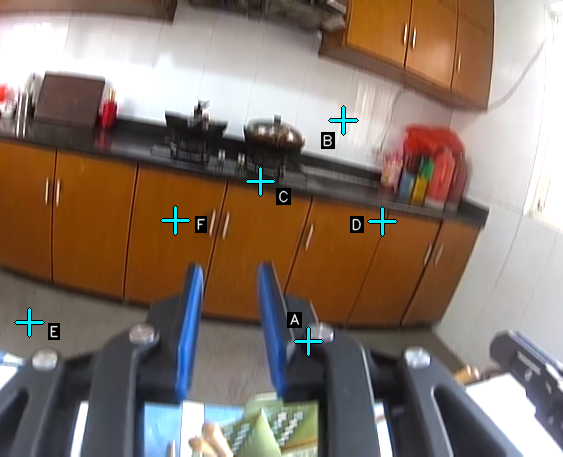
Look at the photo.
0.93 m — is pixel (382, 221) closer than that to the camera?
nope
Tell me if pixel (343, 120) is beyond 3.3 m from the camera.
nope
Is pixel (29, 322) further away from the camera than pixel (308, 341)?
yep
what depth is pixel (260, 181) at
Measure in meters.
1.34
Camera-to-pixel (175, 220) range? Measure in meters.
1.31
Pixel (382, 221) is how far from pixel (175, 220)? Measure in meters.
0.97
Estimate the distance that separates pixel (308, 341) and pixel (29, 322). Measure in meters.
1.49
